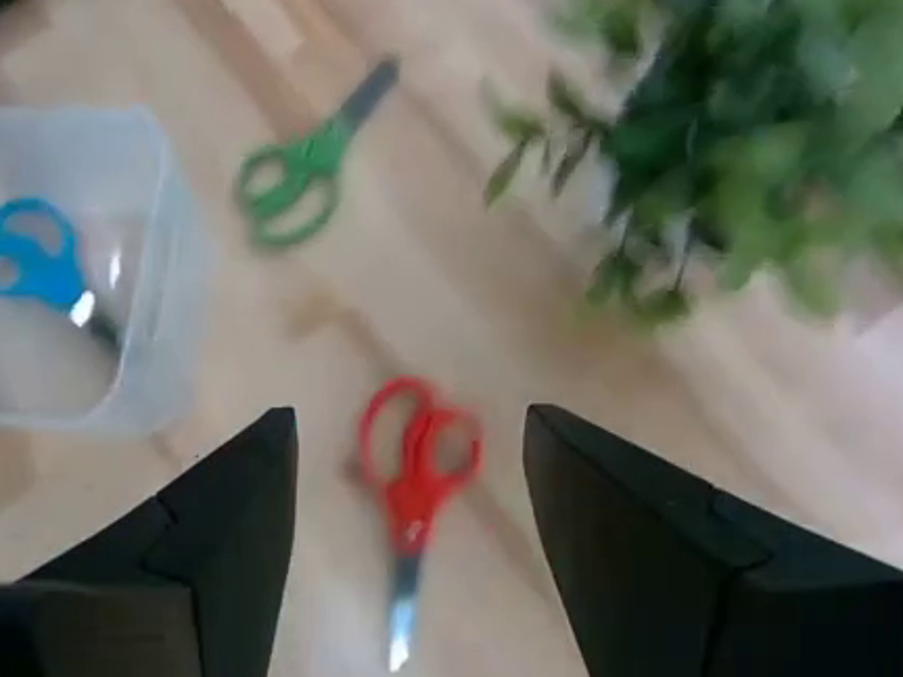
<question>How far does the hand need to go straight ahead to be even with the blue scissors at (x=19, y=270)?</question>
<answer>about 26.1 cm</answer>
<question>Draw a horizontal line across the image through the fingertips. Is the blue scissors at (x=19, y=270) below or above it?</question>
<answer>above</answer>
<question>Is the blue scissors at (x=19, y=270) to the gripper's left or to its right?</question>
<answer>left</answer>
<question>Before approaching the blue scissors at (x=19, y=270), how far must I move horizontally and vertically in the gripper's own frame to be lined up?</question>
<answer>left by 19.8 cm; down by 4.5 cm</answer>
